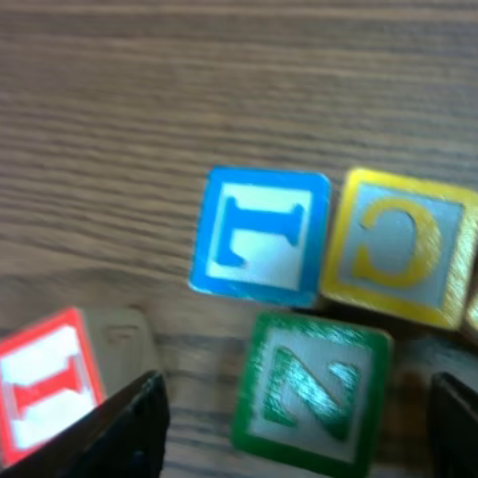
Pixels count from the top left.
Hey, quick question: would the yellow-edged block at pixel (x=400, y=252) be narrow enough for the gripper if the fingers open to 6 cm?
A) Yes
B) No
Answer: A
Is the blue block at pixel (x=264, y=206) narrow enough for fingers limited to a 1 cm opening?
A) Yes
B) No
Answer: B
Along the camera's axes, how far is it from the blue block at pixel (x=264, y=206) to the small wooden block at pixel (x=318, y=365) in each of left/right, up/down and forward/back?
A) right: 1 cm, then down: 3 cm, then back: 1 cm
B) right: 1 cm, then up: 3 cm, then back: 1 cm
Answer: A
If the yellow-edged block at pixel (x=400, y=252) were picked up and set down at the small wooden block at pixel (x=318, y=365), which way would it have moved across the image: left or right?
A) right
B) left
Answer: B
